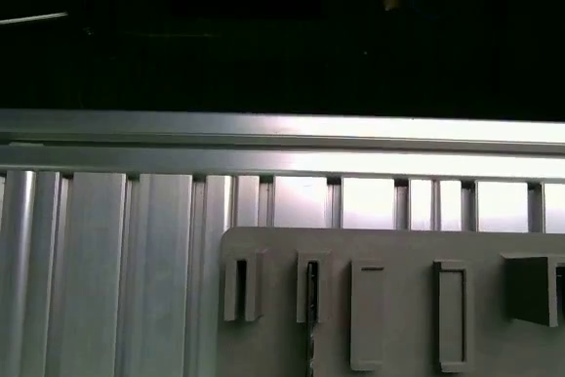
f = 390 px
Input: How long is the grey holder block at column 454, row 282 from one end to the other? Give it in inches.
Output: 2.3
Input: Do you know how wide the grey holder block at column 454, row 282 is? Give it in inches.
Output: 0.7
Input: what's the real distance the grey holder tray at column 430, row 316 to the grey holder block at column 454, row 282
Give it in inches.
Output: 0.9
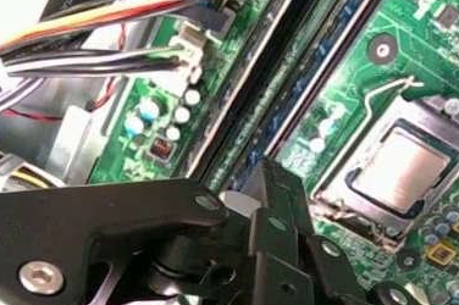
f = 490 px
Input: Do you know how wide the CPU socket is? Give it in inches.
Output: 2.6
